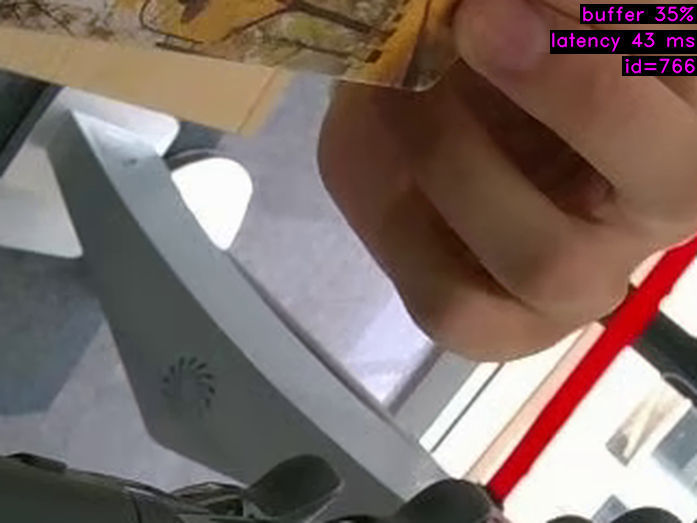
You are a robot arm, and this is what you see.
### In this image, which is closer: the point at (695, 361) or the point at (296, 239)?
The point at (296, 239)

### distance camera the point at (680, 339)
3.76 m

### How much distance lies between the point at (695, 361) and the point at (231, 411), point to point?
2.85 m

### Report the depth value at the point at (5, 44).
0.49 m

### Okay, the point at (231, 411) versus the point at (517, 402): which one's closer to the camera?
The point at (231, 411)

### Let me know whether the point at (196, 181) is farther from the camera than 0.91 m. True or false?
True

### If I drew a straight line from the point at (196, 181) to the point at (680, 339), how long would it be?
2.50 m

